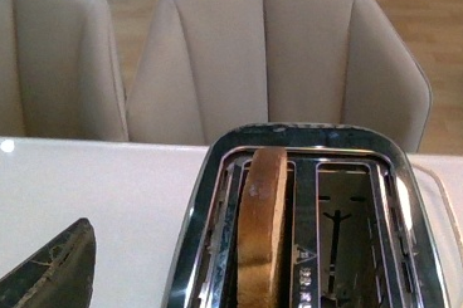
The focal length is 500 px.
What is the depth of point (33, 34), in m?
0.83
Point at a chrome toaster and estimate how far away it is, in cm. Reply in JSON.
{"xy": [308, 274], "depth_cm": 27.6}
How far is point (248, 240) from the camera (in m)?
0.26
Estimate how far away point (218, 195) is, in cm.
34.1
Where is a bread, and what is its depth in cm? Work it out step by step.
Position in the image: (262, 236)
Edges: (236, 239), (283, 242)
Apparent size = sqrt((283 - 236)^2 + (242 - 239)^2) = 47 px
Actual size ≈ 2.7 cm
Distance from the camera = focal length * actual size / apparent size = 500 * 2.7 / 47 = 28.7 cm
